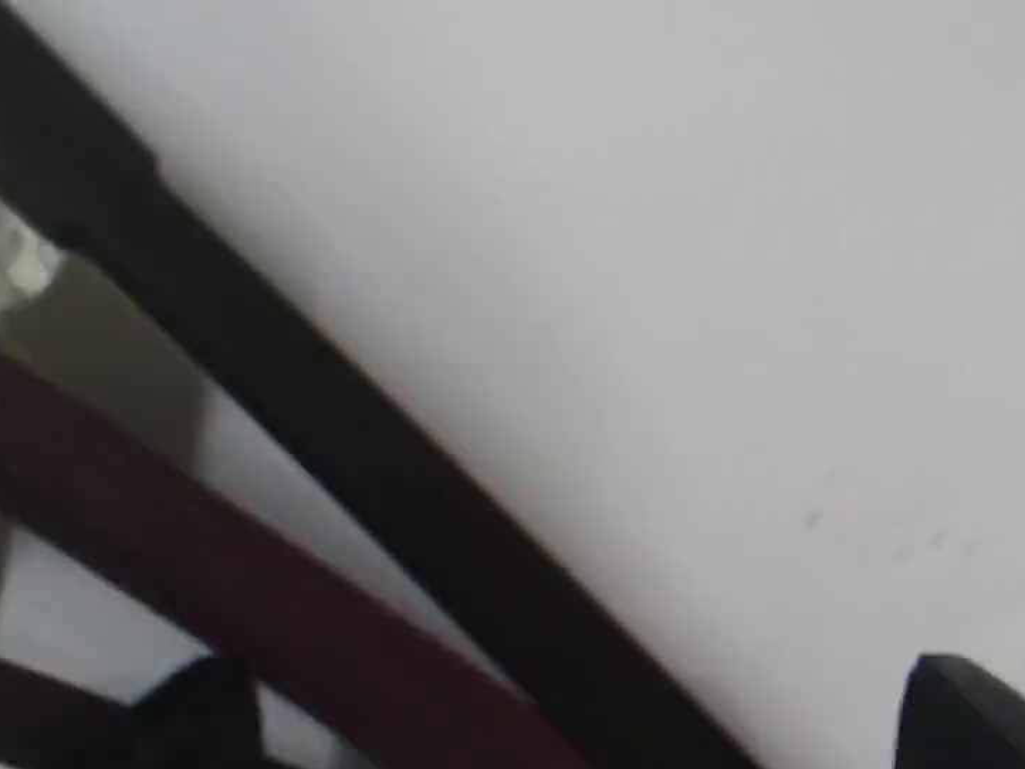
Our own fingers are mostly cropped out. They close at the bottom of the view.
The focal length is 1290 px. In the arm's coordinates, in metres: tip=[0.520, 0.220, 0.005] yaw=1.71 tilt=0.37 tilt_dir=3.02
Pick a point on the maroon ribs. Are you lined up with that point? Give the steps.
Maroon ribs: pixel (222, 568)
Where the gripper would land: (566, 725)
Offset right in the picture ≈ -0.034 m
Offset up in the picture ≈ 0.016 m
Picture right, in the arm's axes = (cos(yaw), sin(yaw)) = (cos(1.71), sin(1.71)) = (-0.139, 0.990)
Picture up, in the arm's axes = (-sin(yaw), cos(yaw)) = (-0.990, -0.139)
Move = offset right · picture right + offset up · picture up = -0.034 · (-0.139, 0.990) + 0.016 · (-0.990, -0.139) = (-0.011, -0.036) m
New position = tip + move = (0.520, 0.220) + (-0.011, -0.036) = (0.509, 0.184) m
Distance to move = √((-0.011)² + (-0.036)²) = 0.038 m
Lined up (within 0.02 m)? 0.038 ≥ 0.02, so no
